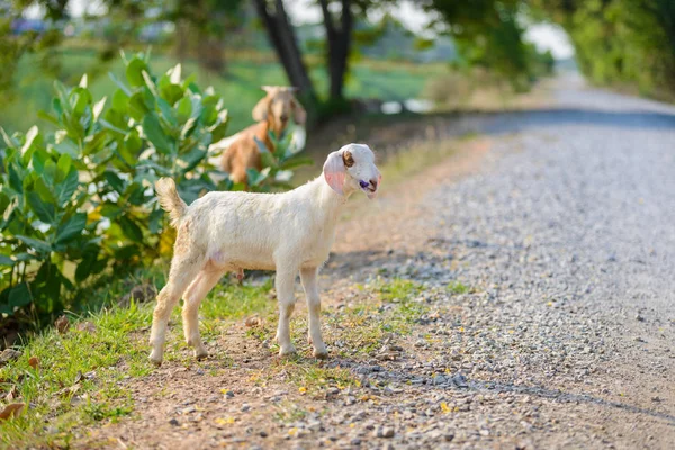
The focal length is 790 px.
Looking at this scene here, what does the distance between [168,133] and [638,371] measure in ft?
15.2

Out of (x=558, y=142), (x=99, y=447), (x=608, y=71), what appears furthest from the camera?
(x=608, y=71)

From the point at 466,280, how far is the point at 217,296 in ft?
7.96

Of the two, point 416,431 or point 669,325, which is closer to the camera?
point 416,431

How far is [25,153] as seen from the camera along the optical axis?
7.77 m

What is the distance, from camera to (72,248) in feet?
26.1

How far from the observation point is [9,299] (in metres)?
7.67

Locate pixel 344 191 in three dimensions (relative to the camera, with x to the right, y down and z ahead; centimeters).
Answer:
(5, -22, 523)

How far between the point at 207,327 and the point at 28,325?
278 centimetres

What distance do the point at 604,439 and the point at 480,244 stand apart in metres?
4.74

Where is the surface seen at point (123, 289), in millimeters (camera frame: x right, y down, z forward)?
(-2246, 678, 8234)

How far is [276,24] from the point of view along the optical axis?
26.1 m

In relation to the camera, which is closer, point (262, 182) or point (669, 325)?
point (669, 325)

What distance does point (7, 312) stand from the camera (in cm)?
766

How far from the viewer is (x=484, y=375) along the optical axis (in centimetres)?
539

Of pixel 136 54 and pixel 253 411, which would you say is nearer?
pixel 253 411

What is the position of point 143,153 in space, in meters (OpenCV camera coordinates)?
(-2.05, -0.76, 8.30)

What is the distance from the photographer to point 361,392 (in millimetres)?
5008

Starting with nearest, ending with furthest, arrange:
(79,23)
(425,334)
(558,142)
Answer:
(425,334), (558,142), (79,23)

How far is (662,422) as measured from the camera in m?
4.71

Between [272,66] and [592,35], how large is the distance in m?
21.9

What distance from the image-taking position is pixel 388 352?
576cm

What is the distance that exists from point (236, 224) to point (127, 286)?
3362 millimetres
